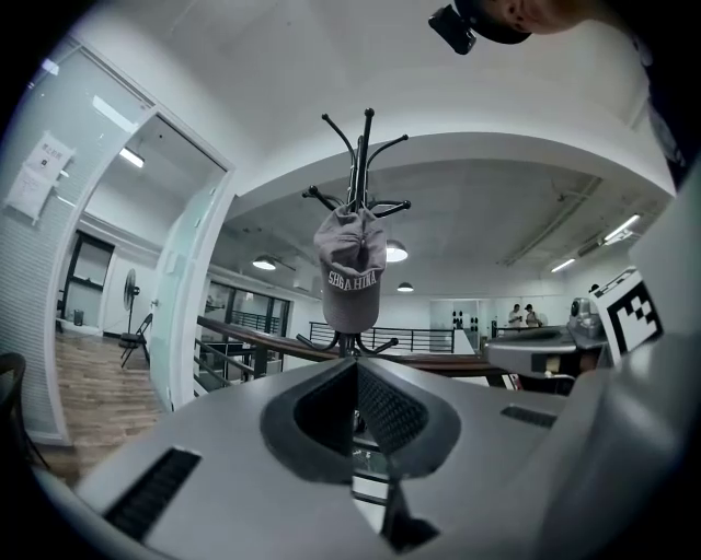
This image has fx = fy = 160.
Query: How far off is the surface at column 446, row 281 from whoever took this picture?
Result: 544.3cm
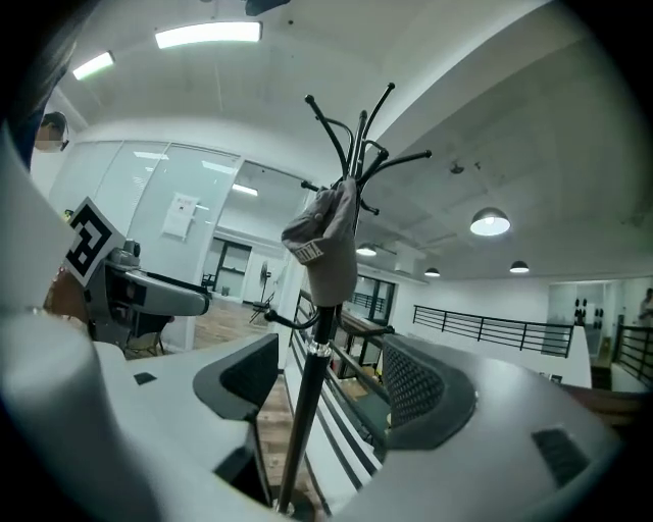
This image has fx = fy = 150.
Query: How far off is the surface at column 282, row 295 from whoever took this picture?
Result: 160.4cm
